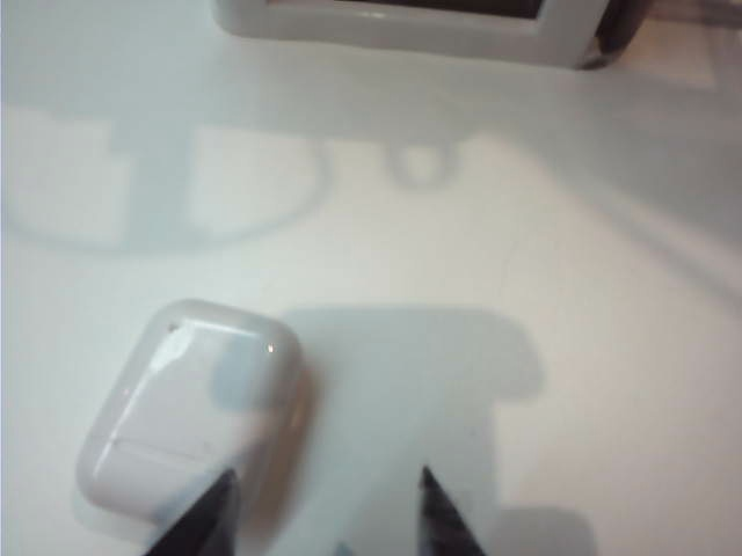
lateral correction for the earphone case at pixel (191, 411) ... 35 mm left.
the earphone case at pixel (191, 411) offset from the gripper tips along pointing direction ... 28 mm.
